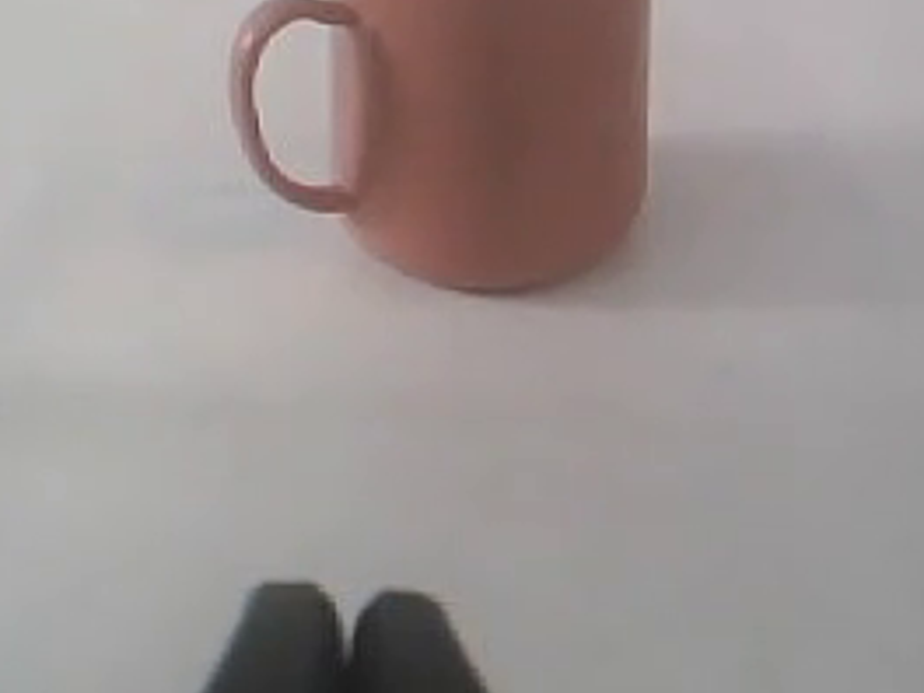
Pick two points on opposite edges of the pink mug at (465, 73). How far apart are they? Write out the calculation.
Actual span ≈ 10.6 cm
Endpoints: (229, 63), (645, 81)
Span in pixels = √((645 − 229)² + (81 − 63)²) = 416 px
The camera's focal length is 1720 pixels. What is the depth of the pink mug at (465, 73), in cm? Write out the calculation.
Distance = focal length × actual span / span in pixels = 1720 × 10.6 / 416 = 43.8 cm
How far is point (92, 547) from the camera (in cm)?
37.7
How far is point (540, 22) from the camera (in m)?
0.41
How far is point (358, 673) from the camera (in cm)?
10.3
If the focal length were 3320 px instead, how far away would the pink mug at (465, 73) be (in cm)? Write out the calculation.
Distance = focal length × actual span / span in pixels = 3320 × 10.6 / 416 = 84.6 cm
